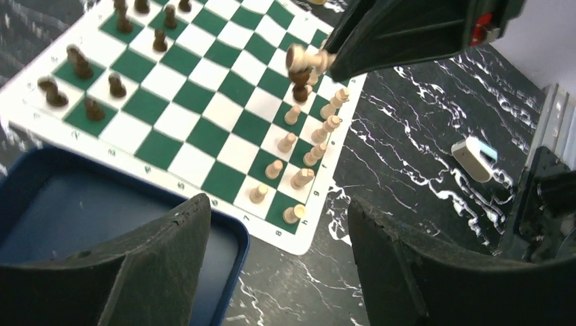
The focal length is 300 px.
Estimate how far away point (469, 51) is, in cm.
54.5
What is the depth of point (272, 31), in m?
0.40
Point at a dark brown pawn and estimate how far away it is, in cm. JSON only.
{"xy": [94, 112], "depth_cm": 28.2}
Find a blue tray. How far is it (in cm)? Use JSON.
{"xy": [73, 203], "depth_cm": 25.9}
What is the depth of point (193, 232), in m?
0.12
